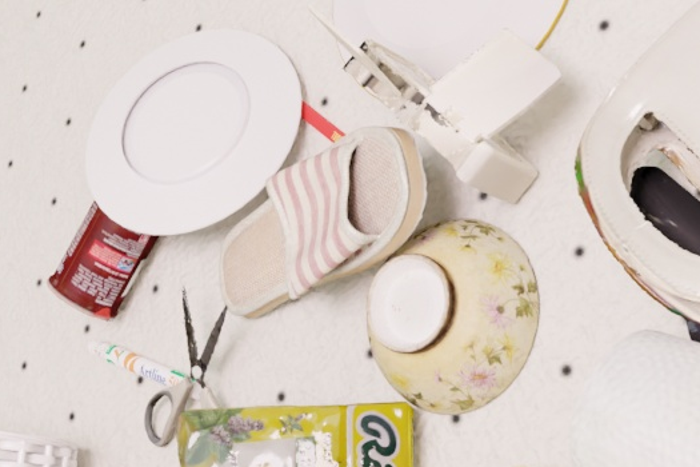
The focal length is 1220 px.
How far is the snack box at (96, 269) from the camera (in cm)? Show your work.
Opposite edges: (121, 226), (77, 307)
Physical size ≈ 8.3 cm
Size in pixels = sqrt((121 - 77)^2 + (307 - 226)^2) = 92 px
Depth = focal length * physical size / size in pixels = 1220 * 8.3 / 92 = 110.1 cm
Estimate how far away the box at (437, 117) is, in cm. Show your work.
Opposite edges: (314, 17), (561, 74)
Physical size ≈ 17.5 cm
Size in pixels = sqrt((561 - 314)^2 + (74 - 17)^2) = 253 px
Depth = focal length * physical size / size in pixels = 1220 * 17.5 / 253 = 84.4 cm
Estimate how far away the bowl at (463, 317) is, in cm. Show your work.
Opposite edges: (455, 219), (455, 415)
Physical size ≈ 14.2 cm
Size in pixels = 415 - 219 = 196 px
Depth = focal length * physical size / size in pixels = 1220 * 14.2 / 196 = 88.4 cm
